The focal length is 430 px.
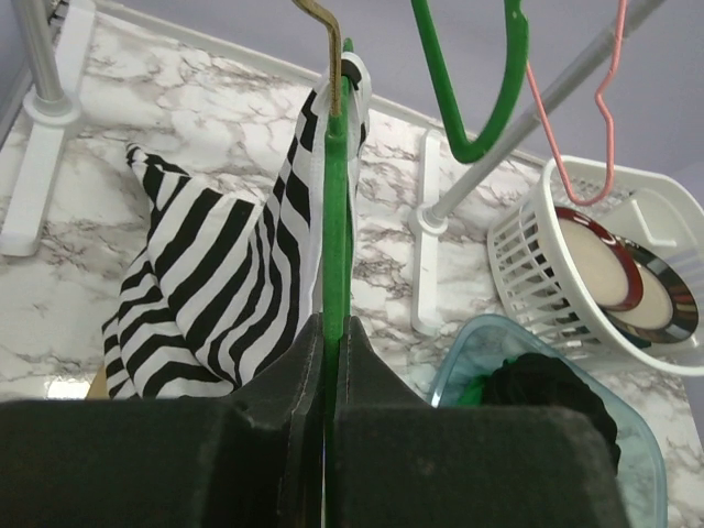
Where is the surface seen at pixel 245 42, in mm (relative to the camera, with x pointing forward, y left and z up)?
(677, 173, 360)

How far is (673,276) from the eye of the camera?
72.6 centimetres

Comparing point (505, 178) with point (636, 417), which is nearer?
point (636, 417)

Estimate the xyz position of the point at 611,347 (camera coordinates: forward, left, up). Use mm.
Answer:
(545, -327, -99)

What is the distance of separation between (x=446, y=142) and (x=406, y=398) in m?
0.77

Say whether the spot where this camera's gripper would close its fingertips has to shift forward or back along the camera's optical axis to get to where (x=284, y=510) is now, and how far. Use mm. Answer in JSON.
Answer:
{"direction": "back", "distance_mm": 87}

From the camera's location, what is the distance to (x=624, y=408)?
1.931ft

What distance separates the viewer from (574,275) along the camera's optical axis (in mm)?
532

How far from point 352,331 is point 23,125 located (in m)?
0.56

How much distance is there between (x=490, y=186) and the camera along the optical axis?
785 millimetres

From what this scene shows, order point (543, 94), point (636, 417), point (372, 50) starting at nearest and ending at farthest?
point (543, 94) → point (636, 417) → point (372, 50)

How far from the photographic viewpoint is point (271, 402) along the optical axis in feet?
0.25

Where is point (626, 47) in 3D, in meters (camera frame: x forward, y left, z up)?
(0.665, -0.424, 0.346)

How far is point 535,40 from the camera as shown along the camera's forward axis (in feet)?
2.16

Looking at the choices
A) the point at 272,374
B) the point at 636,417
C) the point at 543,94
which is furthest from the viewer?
the point at 636,417

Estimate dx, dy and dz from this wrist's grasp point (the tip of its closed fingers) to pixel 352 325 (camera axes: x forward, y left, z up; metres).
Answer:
(-0.020, -0.006, 0.002)

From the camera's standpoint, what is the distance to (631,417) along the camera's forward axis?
0.59 m

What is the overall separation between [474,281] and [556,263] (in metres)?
0.15

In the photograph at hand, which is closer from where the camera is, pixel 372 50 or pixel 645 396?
pixel 372 50

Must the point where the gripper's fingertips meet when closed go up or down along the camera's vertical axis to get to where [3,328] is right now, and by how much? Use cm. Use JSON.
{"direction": "down", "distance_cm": 3.8}

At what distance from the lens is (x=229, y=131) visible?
1.978 feet

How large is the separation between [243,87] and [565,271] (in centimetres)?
52.4

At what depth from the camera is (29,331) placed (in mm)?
417

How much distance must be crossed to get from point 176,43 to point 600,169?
2.191ft

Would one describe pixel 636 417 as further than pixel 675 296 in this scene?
No

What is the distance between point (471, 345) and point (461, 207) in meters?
0.28

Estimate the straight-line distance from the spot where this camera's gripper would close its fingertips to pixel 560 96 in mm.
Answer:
409
